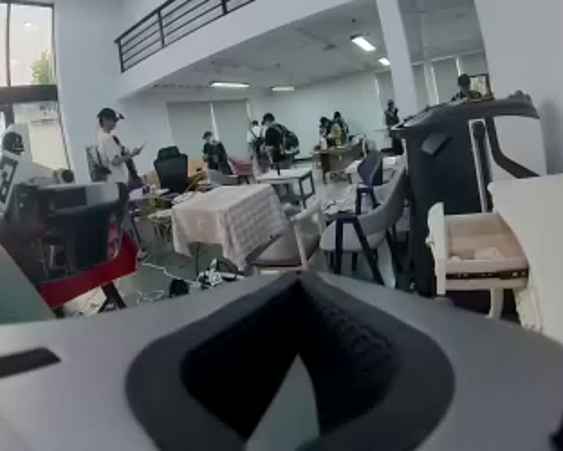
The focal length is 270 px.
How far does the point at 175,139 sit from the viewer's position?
591.5 centimetres

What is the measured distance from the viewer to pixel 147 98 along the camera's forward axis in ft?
17.290

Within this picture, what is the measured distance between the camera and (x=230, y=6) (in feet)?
9.923

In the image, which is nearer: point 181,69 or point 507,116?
point 507,116

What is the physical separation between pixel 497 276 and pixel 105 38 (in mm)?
6748

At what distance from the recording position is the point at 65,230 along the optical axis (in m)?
0.269

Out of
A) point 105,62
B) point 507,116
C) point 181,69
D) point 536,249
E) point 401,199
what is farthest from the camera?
point 105,62

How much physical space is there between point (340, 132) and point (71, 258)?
19.520 ft

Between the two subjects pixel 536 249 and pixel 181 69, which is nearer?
pixel 536 249

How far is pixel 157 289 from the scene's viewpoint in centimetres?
236.0

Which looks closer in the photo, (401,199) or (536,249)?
(536,249)

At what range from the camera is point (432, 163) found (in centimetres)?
113.7

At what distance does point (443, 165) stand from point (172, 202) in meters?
3.054

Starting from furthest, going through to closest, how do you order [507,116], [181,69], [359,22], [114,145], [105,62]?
1. [105,62]
2. [181,69]
3. [359,22]
4. [114,145]
5. [507,116]

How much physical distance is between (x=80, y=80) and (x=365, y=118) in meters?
6.292

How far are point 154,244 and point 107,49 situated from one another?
14.136ft

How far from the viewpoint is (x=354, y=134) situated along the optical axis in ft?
20.209

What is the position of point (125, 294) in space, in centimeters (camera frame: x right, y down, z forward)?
(-135.7, 66.9, 234.2)

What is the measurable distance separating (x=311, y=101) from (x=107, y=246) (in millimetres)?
6585

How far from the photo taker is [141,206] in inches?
129.72

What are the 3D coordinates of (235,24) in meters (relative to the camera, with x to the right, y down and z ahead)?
(-0.664, -2.603, 2.932)

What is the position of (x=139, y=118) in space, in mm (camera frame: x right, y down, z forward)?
(-3115, -2144, 5240)

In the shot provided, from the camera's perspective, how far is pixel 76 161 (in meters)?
4.405
